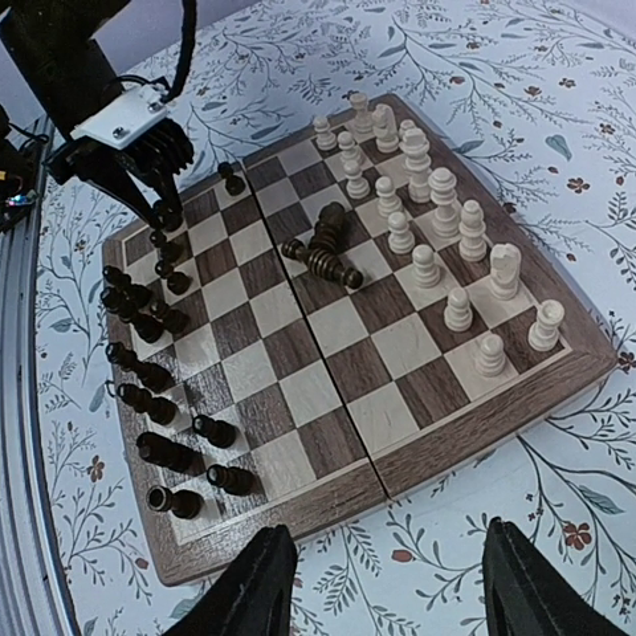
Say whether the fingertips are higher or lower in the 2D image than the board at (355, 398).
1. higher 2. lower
2
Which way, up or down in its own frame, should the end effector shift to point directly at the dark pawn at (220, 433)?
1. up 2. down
2
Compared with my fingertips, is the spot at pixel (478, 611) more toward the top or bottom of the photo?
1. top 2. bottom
2
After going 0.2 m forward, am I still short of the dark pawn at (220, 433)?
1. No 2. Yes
1
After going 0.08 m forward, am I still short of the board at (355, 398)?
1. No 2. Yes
2
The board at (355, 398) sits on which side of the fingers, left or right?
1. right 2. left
2
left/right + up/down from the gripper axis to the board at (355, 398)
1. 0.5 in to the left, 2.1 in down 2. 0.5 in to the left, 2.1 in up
1
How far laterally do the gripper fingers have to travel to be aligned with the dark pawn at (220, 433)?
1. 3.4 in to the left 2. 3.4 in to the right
1
